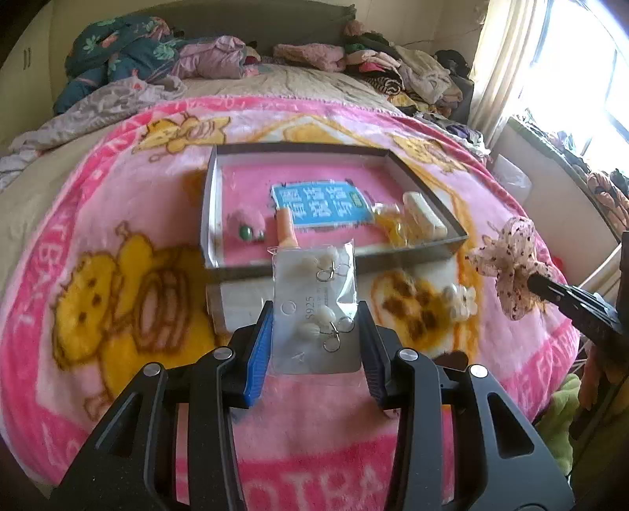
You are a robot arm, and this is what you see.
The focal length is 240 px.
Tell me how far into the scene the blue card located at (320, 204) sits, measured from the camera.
30.4 cm.
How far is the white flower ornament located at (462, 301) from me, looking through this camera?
22.2 cm.
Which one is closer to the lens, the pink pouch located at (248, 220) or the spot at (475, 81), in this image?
The pink pouch located at (248, 220).
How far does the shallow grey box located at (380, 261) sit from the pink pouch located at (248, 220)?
13.3 cm.
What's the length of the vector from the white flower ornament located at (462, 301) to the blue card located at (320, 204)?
20.5 cm.
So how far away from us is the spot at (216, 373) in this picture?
6.6 cm.
